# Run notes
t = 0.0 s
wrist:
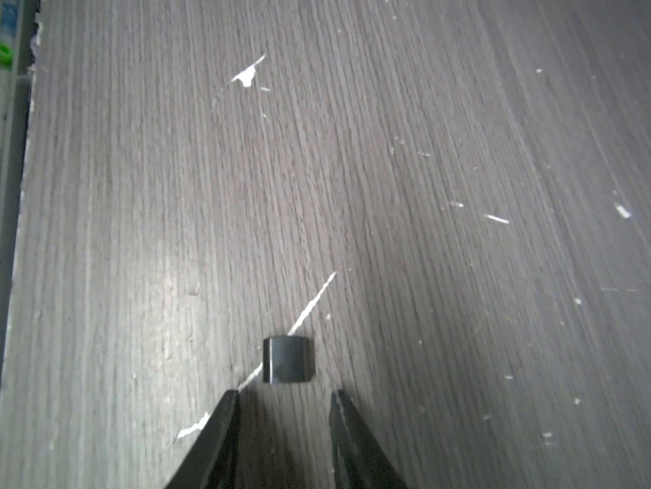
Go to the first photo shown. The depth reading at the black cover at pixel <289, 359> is 96 mm.
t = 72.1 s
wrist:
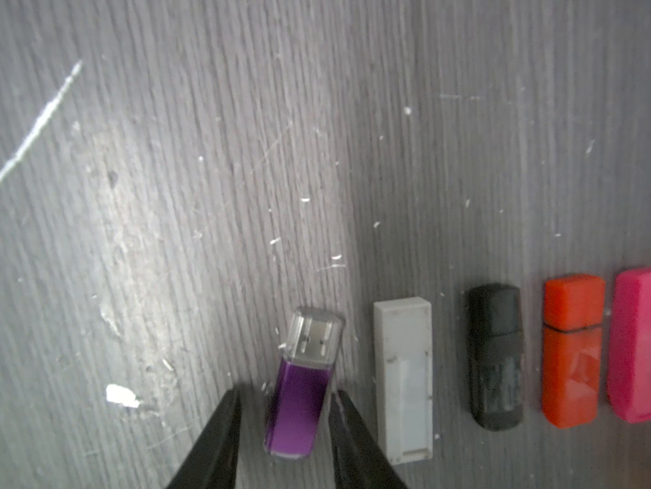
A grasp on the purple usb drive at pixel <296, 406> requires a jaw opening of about 19 mm.
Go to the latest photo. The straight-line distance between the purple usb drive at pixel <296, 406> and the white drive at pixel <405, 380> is 38 mm.
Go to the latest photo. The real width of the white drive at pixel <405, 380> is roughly 19 mm.
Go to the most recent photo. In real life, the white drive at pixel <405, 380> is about 56 mm long.
